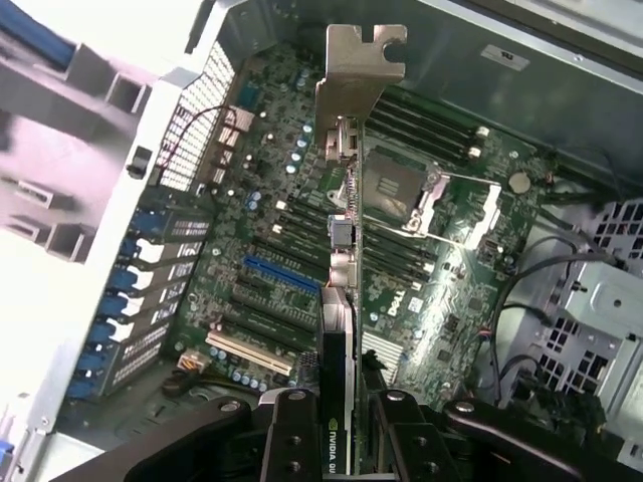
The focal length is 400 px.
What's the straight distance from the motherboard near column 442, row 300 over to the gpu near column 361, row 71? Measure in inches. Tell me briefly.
It's about 12.0 inches.
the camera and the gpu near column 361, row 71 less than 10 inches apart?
yes
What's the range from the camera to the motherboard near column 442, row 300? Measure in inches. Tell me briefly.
Roughly 15.0 inches from the viewpoint.
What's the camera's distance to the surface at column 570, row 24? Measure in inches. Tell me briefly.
Approximately 8.9 inches.
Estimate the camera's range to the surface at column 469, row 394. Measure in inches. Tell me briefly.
Looks like 15.0 inches.
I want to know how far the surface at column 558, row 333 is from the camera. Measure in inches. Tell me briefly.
Approximately 14.9 inches.
